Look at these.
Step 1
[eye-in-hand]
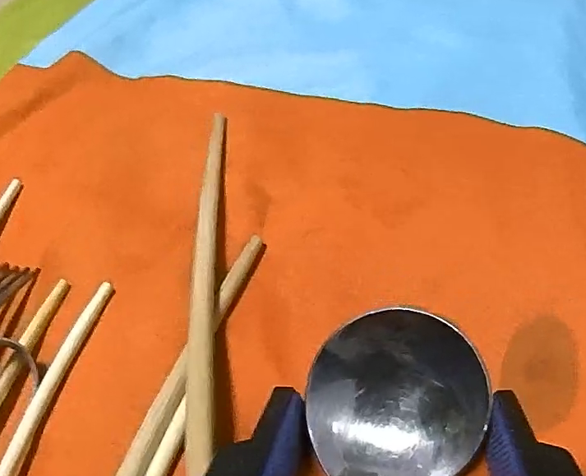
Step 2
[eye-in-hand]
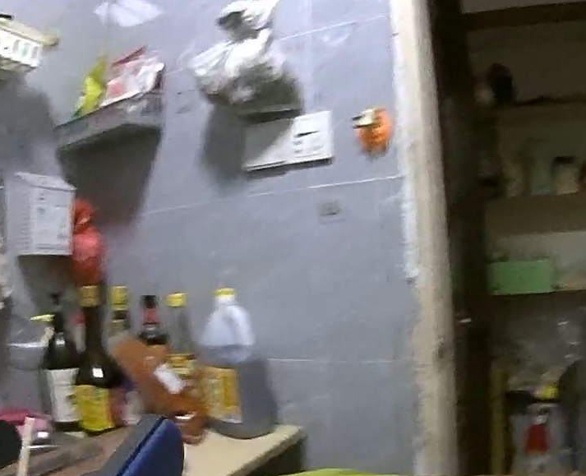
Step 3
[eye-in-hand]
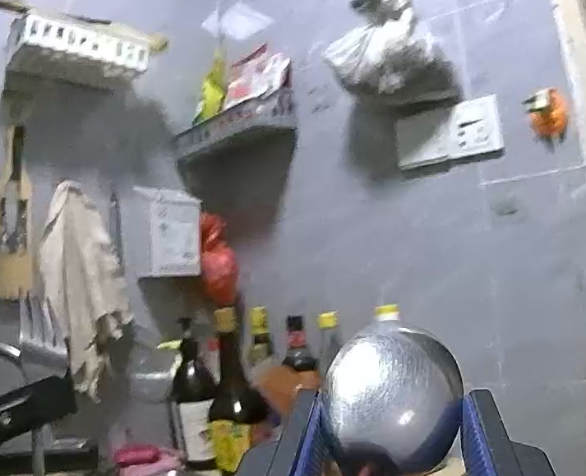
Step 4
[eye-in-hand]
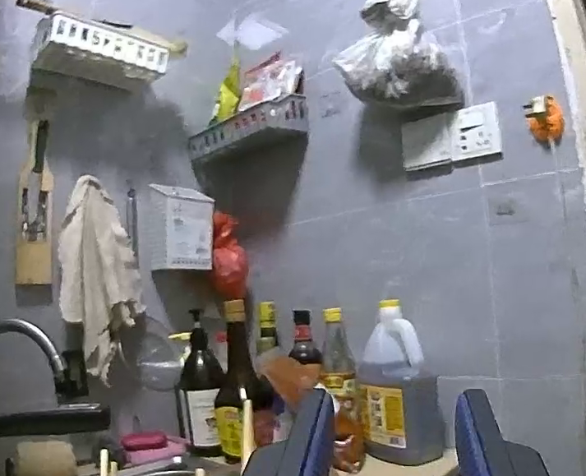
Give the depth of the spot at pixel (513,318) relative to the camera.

68.9 cm

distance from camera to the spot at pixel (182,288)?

100.8 cm

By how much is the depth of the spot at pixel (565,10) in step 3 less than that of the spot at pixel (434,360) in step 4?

14.6 cm

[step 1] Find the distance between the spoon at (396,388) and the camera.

10.3 cm

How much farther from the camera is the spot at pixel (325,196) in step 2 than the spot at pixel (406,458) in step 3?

75.9 cm

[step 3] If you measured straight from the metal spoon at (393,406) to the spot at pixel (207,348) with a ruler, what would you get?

83.2 cm

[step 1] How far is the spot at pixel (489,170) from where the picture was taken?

15.4 cm

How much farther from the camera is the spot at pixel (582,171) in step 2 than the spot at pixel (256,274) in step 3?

76.7 cm

